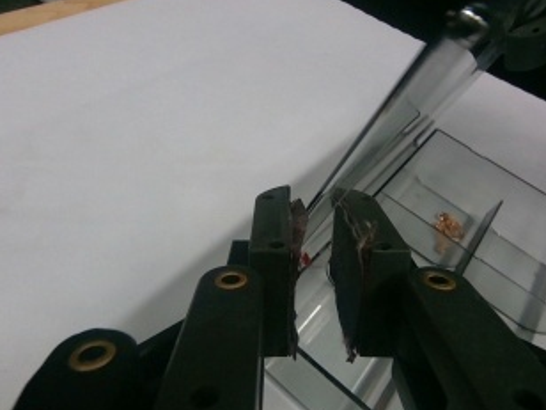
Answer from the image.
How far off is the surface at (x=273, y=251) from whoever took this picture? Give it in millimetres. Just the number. 78
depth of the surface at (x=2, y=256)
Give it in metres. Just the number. 0.193
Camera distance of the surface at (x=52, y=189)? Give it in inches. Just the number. 8.8
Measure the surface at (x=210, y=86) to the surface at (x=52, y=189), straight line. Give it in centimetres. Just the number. 14.7
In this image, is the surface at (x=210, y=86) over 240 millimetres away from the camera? Yes
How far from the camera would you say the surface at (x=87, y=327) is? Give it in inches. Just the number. 7.0
